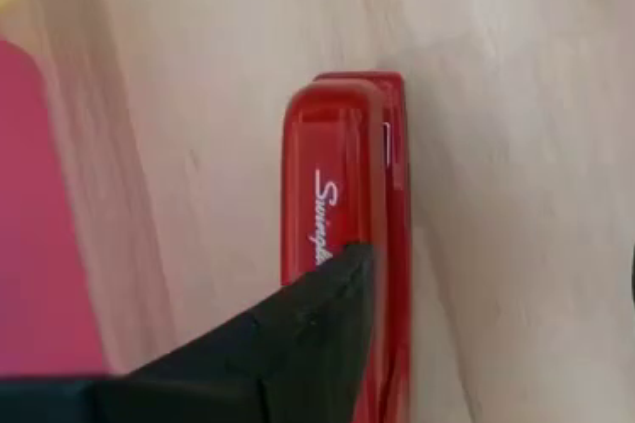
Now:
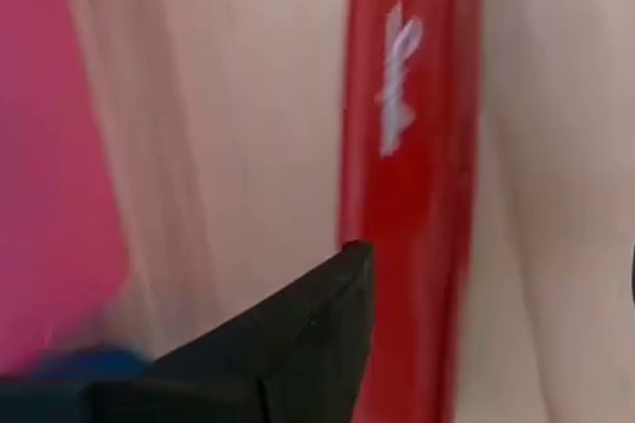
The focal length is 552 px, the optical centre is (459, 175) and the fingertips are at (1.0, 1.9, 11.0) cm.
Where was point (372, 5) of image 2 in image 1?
[302, 164]
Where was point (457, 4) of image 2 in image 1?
[372, 158]
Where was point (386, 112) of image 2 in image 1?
[317, 250]
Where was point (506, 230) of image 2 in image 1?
[443, 329]
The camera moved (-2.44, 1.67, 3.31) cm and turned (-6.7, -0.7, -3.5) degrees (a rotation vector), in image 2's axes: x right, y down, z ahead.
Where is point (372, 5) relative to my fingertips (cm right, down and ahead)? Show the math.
Match in image 1: (302, 164)
Lens distortion: small
Without the rotation = (302, 164) rotated by (6.7, 0.7, 3.5) degrees = (311, 90)
Shift in y = 90 - 5 = 85 px
Pixels from centre = 90 - 175 = -85 px
Depth = (focal length * move down - pixels from centre * move ahead) / shift = (552 * 1.67 - (-85) * 3.31) / 85 = (921.84 - (-281.35)) / 85 = 1203.19 / 85 = 14.2 cm
Right of the camera = (x - centre x) * depth / focal length = (372 - 459) * 14.2 / 552 = -2.2 cm
Down from the camera = (y - centre y) * depth / focal length = (5 - 175) * 14.2 / 552 = -4.4 cm
Offset = (right, down, depth) - fingertips = (-2.2, -4.4, 14.2) - (1.0, 1.9, 11.0) = (-3.2, -6.3, 3.2) cm
Is that point where the fingertips would close? no
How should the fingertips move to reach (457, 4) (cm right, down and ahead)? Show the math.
Match in image 1: (372, 158)
Lens distortion: small
Without the rotation = (372, 158) rotated by (6.7, 0.7, 3.5) degrees = (381, 88)
Shift in y = 88 - 4 = 84 px
Pixels from centre = 88 - 175 = -87 px
Depth = (focal length * move down - pixels from centre * move ahead) / shift = (552 * 1.67 - (-87) * 3.31) / 84 = (921.84 - (-287.97)) / 84 = 1209.81 / 84 = 14.4 cm
Right of the camera = (x - centre x) * depth / focal length = (457 - 459) * 14.4 / 552 = -0.1 cm
Down from the camera = (y - centre y) * depth / focal length = (4 - 175) * 14.4 / 552 = -4.5 cm
Offset = (right, down, depth) - fingertips = (-0.1, -4.5, 14.4) - (1.0, 1.9, 11.0) = (-1.1, -6.4, 3.4) cm
Is that point where the fingertips would close? no
